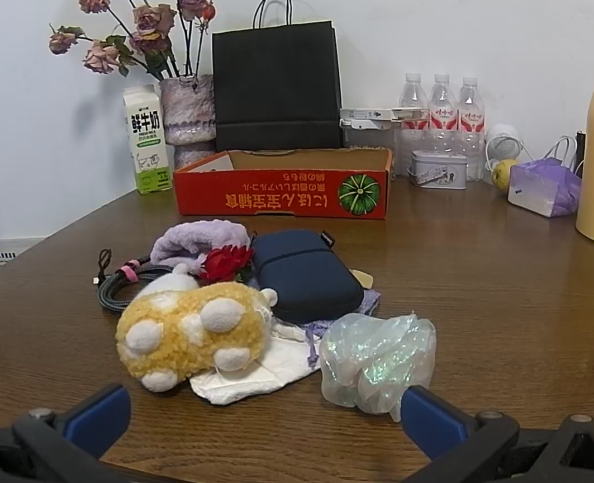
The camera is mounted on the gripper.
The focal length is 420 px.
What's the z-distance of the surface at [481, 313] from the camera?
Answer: 33.1 centimeters
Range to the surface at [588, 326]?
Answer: 29.7 centimeters
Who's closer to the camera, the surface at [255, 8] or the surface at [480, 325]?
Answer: the surface at [480, 325]
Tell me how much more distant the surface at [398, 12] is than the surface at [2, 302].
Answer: 38.6 centimeters
